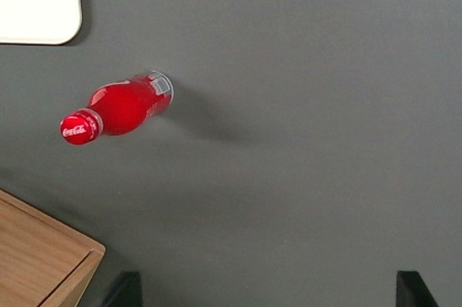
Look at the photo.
> My fingers vs the red bottle: how far apart, left to right?
A: right 15.3 centimetres B: left 15.3 centimetres
B
> Find the gripper-frame vertical offset from the pointing axis to the red bottle.
A: down 4.5 centimetres B: up 4.5 centimetres
B
> How far in front of the end effector tip, along its axis, is the red bottle?
A: 13.4 centimetres B: 26.0 centimetres
B
